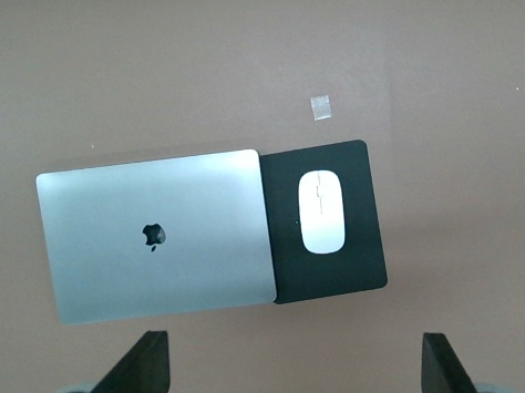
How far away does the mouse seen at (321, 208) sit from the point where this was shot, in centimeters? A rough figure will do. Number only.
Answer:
58
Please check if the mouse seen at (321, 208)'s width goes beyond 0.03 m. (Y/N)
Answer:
Y
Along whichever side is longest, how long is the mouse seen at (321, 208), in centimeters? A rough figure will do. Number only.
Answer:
11
